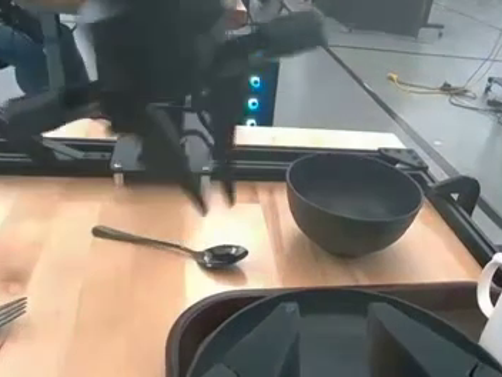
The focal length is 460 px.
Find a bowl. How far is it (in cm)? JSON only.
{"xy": [355, 200], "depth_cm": 56.3}
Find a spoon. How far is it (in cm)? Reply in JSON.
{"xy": [223, 256], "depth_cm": 46.6}
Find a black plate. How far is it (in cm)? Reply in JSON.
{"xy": [333, 307], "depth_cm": 42.2}
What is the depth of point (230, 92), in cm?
27.3
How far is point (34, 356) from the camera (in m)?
0.354
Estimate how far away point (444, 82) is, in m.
4.001
